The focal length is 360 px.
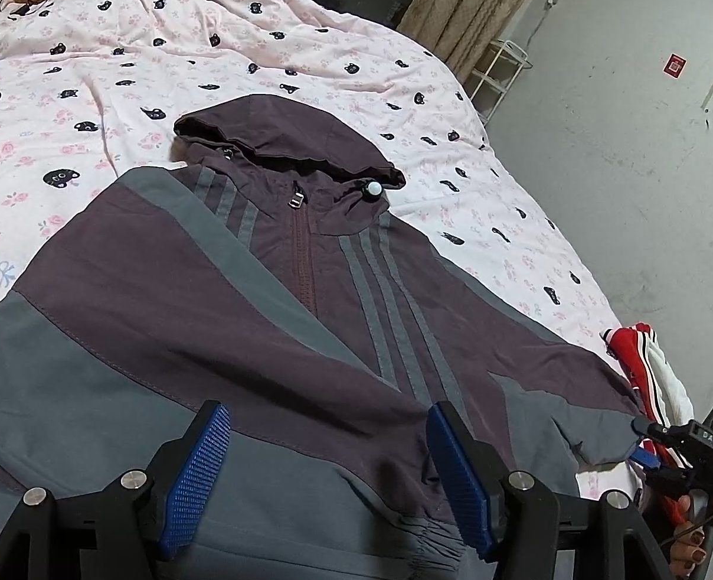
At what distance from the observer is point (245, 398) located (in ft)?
0.422

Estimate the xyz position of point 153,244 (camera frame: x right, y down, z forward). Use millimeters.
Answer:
(-98, -24, 156)

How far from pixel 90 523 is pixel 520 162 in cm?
199.6

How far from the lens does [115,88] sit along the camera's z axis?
1.107ft

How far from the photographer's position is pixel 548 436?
20.8cm

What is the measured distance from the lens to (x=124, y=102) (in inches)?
12.34

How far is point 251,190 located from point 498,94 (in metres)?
2.104

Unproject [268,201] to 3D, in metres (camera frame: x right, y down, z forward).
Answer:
(-0.061, -0.063, 0.245)

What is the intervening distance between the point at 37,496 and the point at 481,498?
107mm

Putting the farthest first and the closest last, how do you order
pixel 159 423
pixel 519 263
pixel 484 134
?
pixel 484 134, pixel 519 263, pixel 159 423

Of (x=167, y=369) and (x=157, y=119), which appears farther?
(x=157, y=119)

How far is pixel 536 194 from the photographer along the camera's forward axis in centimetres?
157.0

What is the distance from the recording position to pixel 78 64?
1.220ft

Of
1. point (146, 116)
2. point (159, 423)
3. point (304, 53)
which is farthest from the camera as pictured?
point (304, 53)

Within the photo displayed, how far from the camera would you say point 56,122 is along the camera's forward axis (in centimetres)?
24.3

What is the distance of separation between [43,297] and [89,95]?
0.372 m

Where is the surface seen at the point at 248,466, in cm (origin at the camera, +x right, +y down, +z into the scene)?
(-3.8, 6.4, 11.7)

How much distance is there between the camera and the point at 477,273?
1.194 feet

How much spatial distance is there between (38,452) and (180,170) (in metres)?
0.187

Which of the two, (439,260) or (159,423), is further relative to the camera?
(439,260)

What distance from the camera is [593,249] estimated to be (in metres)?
1.268

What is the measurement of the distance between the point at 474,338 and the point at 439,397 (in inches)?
3.16
